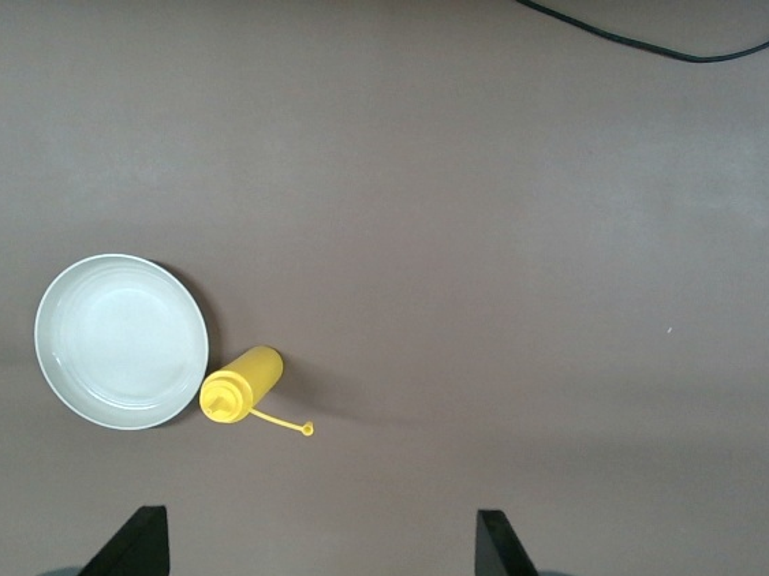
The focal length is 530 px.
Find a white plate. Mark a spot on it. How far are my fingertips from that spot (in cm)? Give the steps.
Where the fingertips would meet: pixel (326, 522), depth ≈ 16.4 cm
White plate: pixel (122, 344), depth ≈ 60.1 cm
Forward = object depth - fingertip depth = 60.1 - 16.4 = 43.7 cm
Right of the fingertips ≈ -26.2 cm
Down from the fingertips ≈ -4.3 cm
Straight-line distance = √(forward² + right² + down²) = √(43.7² + (-26.2)² + (-4.3)²) = 51.1 cm
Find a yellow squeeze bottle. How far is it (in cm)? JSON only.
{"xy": [231, 392], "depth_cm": 45.2}
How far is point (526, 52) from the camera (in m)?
0.534
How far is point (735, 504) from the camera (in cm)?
59.3
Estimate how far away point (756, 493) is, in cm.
59.0
